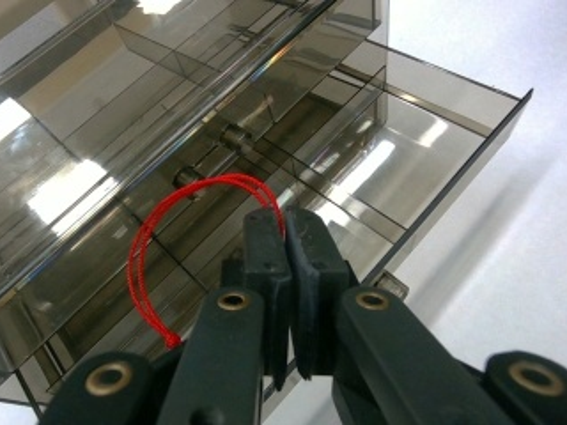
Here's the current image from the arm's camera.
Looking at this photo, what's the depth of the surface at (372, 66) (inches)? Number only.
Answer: 8.2
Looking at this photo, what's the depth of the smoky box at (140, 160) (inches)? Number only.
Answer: 5.1
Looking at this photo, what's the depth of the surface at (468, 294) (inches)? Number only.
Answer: 7.4
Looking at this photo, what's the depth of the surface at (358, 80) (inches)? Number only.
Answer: 8.8
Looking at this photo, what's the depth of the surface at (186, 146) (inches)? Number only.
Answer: 5.5
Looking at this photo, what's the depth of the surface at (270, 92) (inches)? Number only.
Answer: 6.2
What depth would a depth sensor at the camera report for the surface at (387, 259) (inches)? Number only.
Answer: 5.6
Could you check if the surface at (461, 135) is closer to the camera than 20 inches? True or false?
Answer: True
